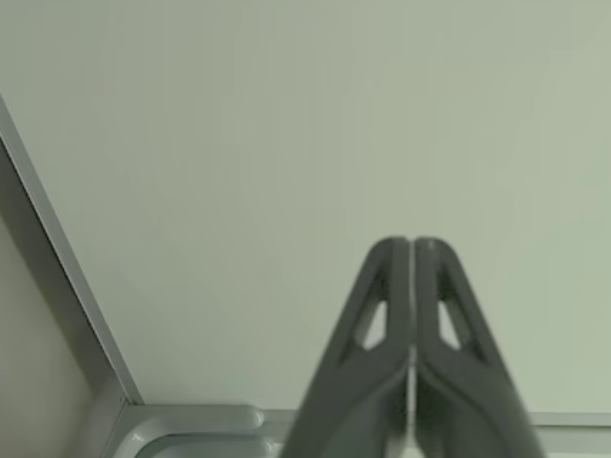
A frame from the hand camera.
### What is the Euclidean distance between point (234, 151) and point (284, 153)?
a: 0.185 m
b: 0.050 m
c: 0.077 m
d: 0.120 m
b: 0.050 m

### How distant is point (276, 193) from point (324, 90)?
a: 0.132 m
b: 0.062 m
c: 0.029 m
a: 0.132 m

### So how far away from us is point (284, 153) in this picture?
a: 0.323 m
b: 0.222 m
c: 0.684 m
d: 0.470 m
c: 0.684 m

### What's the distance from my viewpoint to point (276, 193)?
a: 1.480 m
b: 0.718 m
b: 0.718 m

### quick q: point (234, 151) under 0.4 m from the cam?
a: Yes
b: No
b: No

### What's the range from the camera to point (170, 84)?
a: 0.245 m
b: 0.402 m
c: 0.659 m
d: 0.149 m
c: 0.659 m

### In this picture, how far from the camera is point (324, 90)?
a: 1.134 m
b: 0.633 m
b: 0.633 m

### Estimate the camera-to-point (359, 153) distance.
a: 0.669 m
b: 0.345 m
a: 0.669 m

